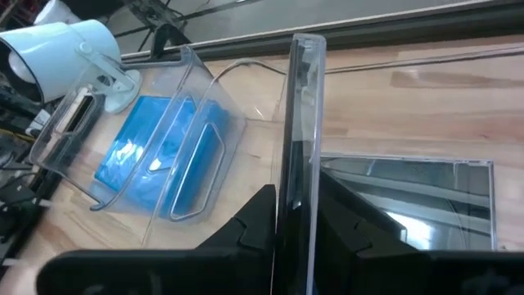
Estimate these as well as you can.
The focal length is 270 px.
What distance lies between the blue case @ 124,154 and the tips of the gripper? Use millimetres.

313

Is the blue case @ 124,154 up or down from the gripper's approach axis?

down

